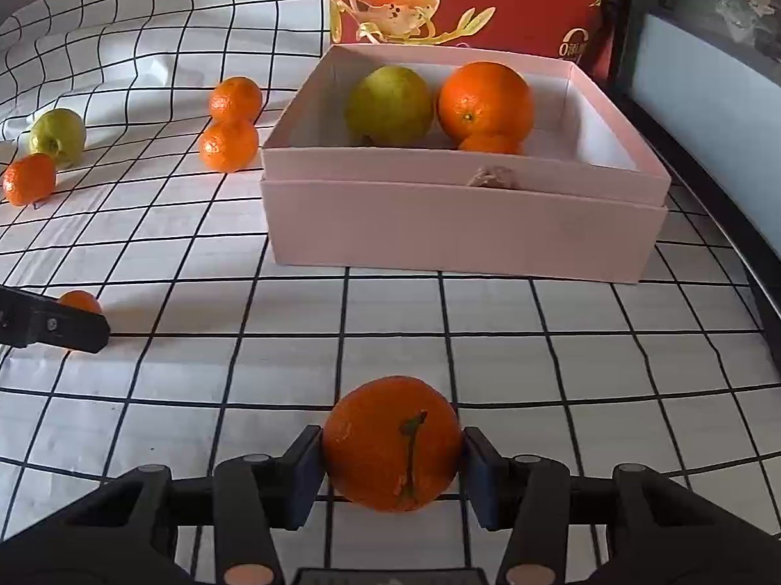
[INFO] dark-framed panel in frame: Yes
[INFO] pixel of the green fruit: (388, 105)
[INFO] depth of the pink box at (449, 226): 8.7 inches
[INFO] the mandarin at (392, 437) aperture needed: 1.4 inches
